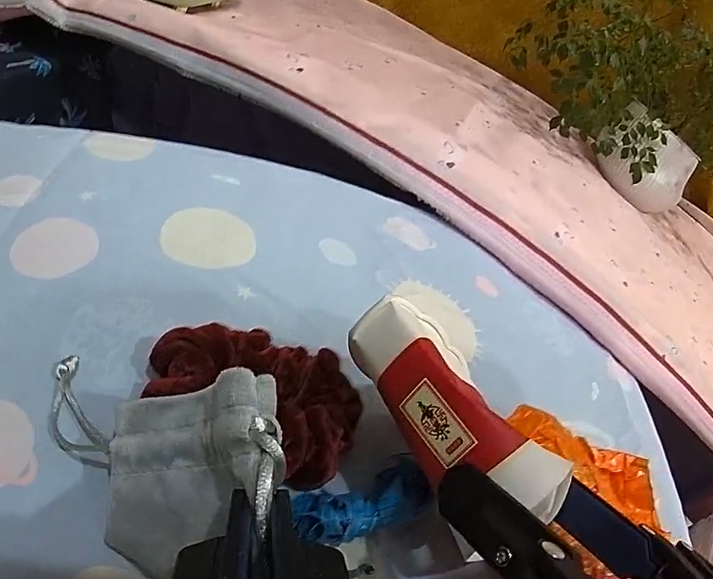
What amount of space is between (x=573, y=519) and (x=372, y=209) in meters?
0.25

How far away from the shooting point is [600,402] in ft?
1.06

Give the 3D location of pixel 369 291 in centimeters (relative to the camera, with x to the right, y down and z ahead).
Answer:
(0.7, 0.1, 28.5)

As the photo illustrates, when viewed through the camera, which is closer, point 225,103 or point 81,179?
point 81,179

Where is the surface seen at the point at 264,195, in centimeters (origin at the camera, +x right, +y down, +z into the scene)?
(-5.7, -6.1, 31.1)

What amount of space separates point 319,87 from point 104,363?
0.969ft

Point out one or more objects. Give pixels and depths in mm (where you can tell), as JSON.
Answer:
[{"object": "dark red scrunchie", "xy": [284, 383]}, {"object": "pink-covered ledge", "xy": [460, 118], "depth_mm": 513}, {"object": "cup", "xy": [436, 408], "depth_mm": 157}, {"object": "grey drawstring pouch", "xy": [179, 480], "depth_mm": 111}, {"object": "potted plant", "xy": [653, 158], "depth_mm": 617}, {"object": "crumpled blue scrap", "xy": [356, 508], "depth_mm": 169}]

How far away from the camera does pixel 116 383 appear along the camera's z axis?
0.584ft

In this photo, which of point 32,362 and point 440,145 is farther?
point 440,145

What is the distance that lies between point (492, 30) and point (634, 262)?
2.100 feet

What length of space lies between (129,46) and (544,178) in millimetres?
436

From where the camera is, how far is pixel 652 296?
431mm

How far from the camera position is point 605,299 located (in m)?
0.37

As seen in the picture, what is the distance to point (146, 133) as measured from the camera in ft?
1.94

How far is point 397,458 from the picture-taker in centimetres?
21.3

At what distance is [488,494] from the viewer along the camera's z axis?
0.13 metres

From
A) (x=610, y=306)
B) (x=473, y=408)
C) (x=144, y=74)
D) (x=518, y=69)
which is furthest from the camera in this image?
(x=518, y=69)

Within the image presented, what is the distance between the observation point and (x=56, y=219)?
230mm
